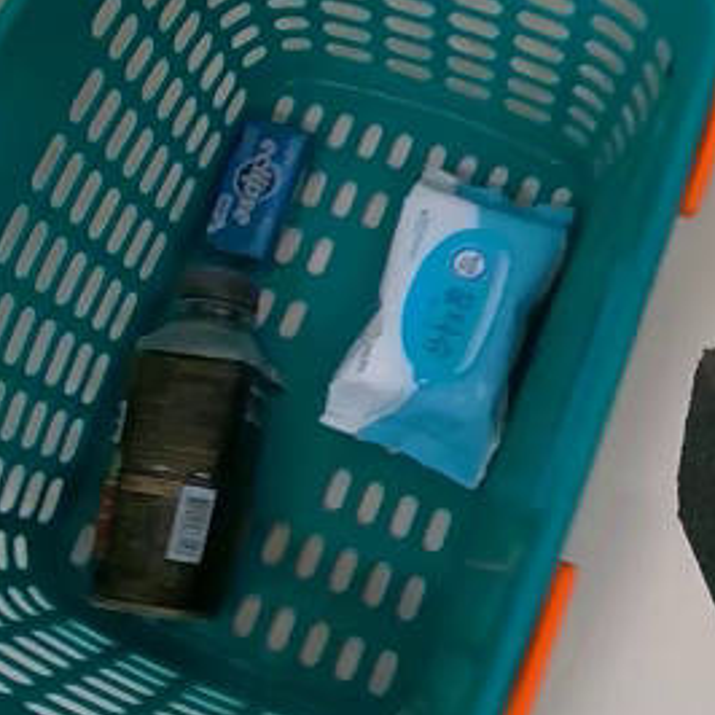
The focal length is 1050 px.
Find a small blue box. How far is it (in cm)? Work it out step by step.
Position in the image: (262, 170)
Endpoints: (222, 180), (289, 200)
Span in the image = √((289 - 222)² + (200 - 180)²) = 70 px
Real span ≈ 3.8 cm
Depth = focal length × real span / span in the image = 1050 × 3.8 / 70 = 57.0 cm
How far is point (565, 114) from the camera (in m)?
0.539
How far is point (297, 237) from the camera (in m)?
0.579
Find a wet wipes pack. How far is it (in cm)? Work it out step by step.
Position in the image: (423, 380)
Endpoints: (399, 450), (502, 196)
Span in the image = √((502 - 399)² + (450 - 196)²) = 274 px
Real span ≈ 13.8 cm
Depth = focal length × real span / span in the image = 1050 × 13.8 / 274 = 52.9 cm
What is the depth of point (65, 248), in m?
0.474
